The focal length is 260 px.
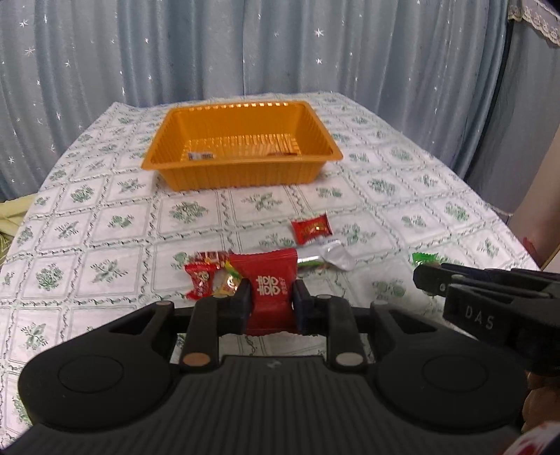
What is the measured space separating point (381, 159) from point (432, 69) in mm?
878

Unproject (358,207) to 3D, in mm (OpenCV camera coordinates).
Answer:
(121, -20, 357)

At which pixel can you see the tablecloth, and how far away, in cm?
[105, 224], 31.5 cm

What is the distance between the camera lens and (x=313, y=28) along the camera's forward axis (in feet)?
2.187

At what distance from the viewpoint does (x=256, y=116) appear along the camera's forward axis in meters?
0.475

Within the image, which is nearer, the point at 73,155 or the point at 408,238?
the point at 408,238

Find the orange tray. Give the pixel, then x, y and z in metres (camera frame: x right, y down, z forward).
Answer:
(242, 173), at (-0.043, -0.067, 0.355)

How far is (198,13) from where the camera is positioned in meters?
0.583

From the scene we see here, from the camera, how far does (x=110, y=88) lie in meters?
0.638

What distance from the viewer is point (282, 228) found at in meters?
0.323

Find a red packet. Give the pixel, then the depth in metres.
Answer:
(268, 280), 0.150 metres

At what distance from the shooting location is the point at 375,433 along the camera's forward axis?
35 millimetres

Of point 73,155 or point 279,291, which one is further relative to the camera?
point 73,155

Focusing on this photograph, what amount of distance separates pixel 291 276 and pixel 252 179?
0.240 meters

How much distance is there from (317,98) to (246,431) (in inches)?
32.11

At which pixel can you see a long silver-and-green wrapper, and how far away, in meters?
(326, 257), 0.260 meters

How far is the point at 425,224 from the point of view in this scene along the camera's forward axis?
33.3 cm

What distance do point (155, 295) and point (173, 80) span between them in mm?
754

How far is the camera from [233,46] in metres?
0.651

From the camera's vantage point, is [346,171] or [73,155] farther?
[73,155]

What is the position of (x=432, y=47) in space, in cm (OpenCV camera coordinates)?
(68.8, -75.2, 77.9)
